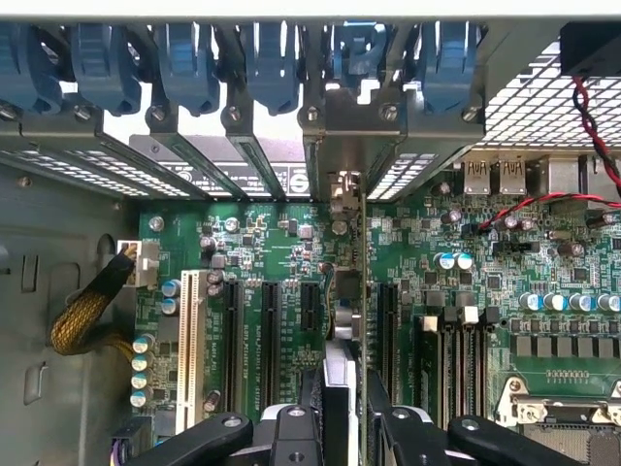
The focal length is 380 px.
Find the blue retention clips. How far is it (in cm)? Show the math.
Position in the image: (273, 58)
Opposite edges: (246, 70), (296, 66)
Size in the image = √((296 − 246)² + (70 − 66)²) = 50 px
Actual size ≈ 1.1 cm
Depth = focal length × actual size / size in the image = 380 × 1.1 / 50 = 8.4 cm
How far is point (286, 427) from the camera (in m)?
0.098
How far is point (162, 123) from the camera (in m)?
0.101
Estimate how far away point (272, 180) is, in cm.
16.2
